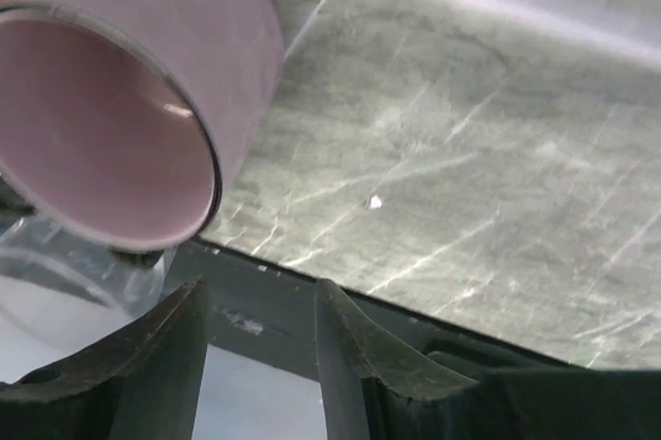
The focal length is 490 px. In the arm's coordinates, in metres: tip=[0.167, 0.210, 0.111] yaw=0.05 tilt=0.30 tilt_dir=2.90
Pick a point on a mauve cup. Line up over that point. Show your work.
Mauve cup: at (107, 109)
Going straight down, the gripper lands at: (332, 115)
Offset right in the picture ~ -0.086 m
Offset up in the picture ~ 0.012 m
Picture right, in the arm's axes = (cos(yaw), sin(yaw)) = (cos(0.05), sin(0.05)) = (0.999, 0.050)
Picture up, in the arm's axes = (-sin(yaw), cos(yaw)) = (-0.050, 0.999)
Move = offset right * picture right + offset up * picture up = -0.086 * (0.999, 0.050) + 0.012 * (-0.050, 0.999) = (-0.087, 0.008) m
Goal = tip + move = (0.167, 0.210) + (-0.087, 0.008) = (0.080, 0.218) m
Distance to move = sqrt((-0.087)**2 + 0.008**2) = 0.087 m
Lined up before moving (within 0.02 m)? 0.087 >= 0.02, so no
